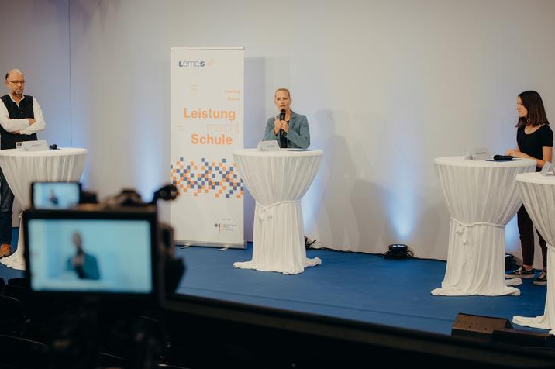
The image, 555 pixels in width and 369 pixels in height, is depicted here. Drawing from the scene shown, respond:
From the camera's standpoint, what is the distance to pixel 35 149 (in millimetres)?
5846

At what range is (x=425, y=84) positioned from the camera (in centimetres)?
631

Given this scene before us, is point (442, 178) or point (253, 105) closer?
point (442, 178)

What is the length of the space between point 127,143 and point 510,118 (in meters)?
4.23

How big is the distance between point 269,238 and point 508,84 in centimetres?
255

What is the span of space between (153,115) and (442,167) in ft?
12.2

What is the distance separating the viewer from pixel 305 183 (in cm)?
574

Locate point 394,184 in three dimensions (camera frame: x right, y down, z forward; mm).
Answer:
(1163, 4, 6560)

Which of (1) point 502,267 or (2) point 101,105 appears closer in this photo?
(1) point 502,267

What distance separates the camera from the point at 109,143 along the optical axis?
308 inches

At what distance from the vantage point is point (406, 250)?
6484 millimetres

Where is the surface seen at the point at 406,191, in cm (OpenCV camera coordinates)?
(127, 6, 652)

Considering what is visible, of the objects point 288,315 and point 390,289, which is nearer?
point 288,315

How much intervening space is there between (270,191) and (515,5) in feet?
8.99

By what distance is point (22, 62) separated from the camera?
788 centimetres

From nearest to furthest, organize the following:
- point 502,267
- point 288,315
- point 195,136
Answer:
point 288,315 → point 502,267 → point 195,136

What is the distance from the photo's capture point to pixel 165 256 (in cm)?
149

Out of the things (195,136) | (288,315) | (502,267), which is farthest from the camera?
(195,136)

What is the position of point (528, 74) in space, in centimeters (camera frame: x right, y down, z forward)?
(223, -98, 587)

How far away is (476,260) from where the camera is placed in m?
4.99

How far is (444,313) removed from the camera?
4573mm

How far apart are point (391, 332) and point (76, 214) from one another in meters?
0.73

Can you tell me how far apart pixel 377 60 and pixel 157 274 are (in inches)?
214
